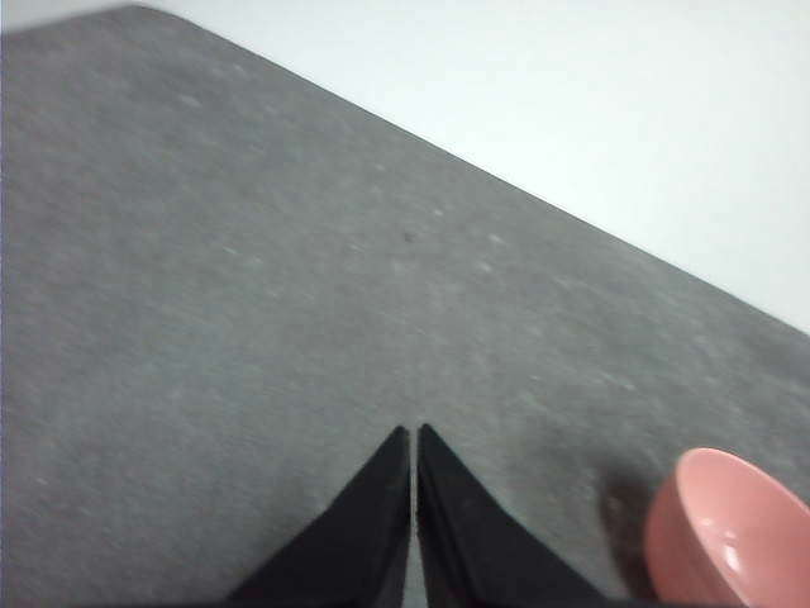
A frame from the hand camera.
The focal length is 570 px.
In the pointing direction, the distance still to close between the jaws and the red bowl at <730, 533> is six inches.
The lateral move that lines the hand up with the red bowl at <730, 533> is seven inches to the right.
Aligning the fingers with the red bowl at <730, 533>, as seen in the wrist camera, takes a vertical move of seven inches down.
